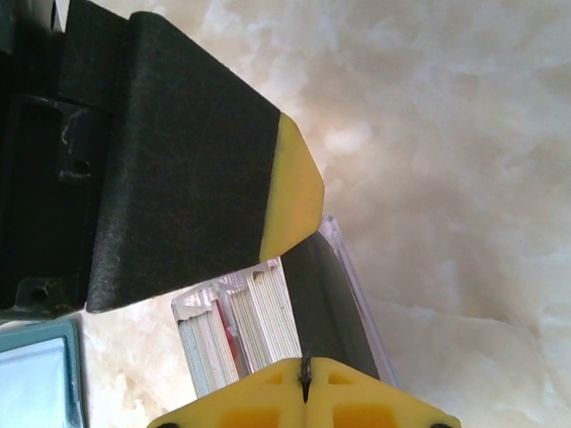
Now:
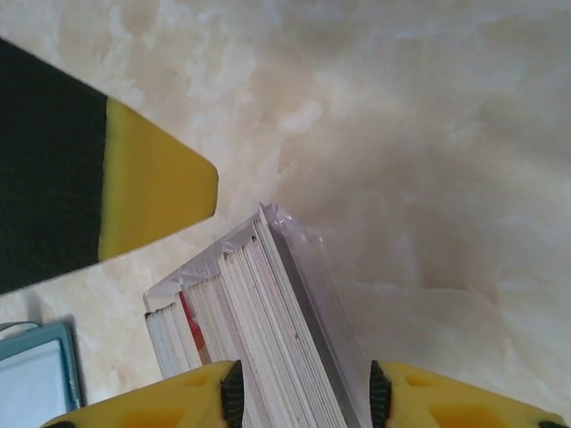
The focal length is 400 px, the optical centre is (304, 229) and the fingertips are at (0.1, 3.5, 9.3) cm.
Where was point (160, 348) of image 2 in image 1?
[193, 356]
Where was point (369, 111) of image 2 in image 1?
[420, 138]
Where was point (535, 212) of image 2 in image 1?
out of view
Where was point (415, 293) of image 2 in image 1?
[454, 321]
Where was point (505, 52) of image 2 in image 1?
[562, 96]
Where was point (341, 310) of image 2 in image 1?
[376, 331]
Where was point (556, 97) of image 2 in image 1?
out of view
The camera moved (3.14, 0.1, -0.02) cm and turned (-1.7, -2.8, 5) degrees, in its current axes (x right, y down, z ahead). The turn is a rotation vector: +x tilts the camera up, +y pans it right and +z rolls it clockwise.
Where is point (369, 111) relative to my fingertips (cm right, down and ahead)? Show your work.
Match in image 1: (420, 138)
Lens distortion: small
With the camera's turn undone = (420, 138) rotated by (1.7, 2.8, -5) degrees = (433, 113)
Parallax in x = 433 - 369 = 64 px
Pixels from centre = 433 - 304 = 129 px
Depth = (focal length * move right - pixels from centre * move ahead) / parallax = (400 * 3.14 - 129 * (-0.02)) / 64 = (1256 - (-2.58)) / 64 = 1258.58 / 64 = 19.7 cm
Right of the camera = (x - centre x) * depth / focal length = (369 - 304) * 19.7 / 400 = 3.2 cm
Down from the camera = (y - centre y) * depth / focal length = (111 - 229) * 19.7 / 400 = -5.8 cm
Offset = (right, down, depth) - fingertips = (3.2, -5.8, 19.7) - (0.1, 3.5, 9.3) = (3.1, -9.3, 10.4) cm
Between the fingers? no
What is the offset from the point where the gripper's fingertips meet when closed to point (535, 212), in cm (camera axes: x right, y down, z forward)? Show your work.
Match in image 1: out of view, so can't triangulate
Depth by eye: about 16.0 cm
Right of the camera = (x - centre x) * depth / focal length = (535 - 304) * 16.0 / 400 = 9.2 cm
Down from the camera = (y - centre y) * depth / focal length = (212 - 229) * 16.0 / 400 = -0.7 cm
Offset = (right, down, depth) - fingertips = (9.2, -0.7, 16.0) - (0.1, 3.5, 9.3) = (9.1, -4.2, 6.7) cm
Between the fingers? no
